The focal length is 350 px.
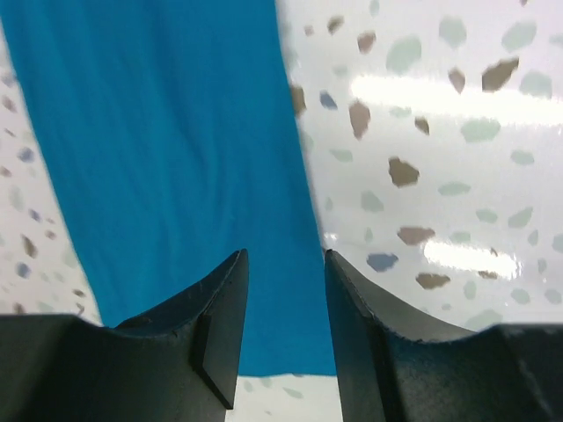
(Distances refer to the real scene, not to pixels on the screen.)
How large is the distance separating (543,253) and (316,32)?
0.592ft

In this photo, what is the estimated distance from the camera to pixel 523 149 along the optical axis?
18.5cm

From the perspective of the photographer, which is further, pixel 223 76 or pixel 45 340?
pixel 223 76

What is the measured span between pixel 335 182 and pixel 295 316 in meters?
0.096

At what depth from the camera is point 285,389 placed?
258 mm

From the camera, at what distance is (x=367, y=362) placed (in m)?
0.072

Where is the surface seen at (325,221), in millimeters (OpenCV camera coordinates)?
(23, 4, 222)

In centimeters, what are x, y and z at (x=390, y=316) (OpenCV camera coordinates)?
(2.4, 2.3, 8.1)

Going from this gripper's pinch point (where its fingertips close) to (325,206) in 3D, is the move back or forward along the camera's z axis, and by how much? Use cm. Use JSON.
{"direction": "forward", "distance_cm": 7.1}

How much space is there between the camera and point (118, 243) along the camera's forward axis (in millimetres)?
267

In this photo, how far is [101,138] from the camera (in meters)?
0.248

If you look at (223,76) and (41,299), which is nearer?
(223,76)

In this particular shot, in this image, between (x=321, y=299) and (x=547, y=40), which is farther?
(x=321, y=299)

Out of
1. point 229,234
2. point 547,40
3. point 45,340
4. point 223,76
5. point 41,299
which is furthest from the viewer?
point 41,299

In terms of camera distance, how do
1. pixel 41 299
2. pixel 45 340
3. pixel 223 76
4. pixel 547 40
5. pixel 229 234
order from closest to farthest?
pixel 45 340
pixel 547 40
pixel 223 76
pixel 229 234
pixel 41 299

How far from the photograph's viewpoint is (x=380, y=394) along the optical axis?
6.2 cm

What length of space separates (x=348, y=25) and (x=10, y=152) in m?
0.278

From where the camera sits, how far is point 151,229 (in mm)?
256

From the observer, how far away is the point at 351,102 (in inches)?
7.96

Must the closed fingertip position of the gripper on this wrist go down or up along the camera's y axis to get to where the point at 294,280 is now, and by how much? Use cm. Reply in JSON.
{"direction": "down", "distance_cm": 2.5}

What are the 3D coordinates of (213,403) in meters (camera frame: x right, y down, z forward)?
(-0.019, 0.046, 0.085)

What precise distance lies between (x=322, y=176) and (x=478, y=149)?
89 mm

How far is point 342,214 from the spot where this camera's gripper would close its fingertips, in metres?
0.080

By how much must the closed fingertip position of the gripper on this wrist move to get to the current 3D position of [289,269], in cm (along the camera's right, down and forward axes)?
(0.2, 1.8, 8.4)

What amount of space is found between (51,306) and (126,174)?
15.3 cm

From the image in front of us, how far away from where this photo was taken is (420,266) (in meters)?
0.213

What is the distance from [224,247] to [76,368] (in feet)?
0.683
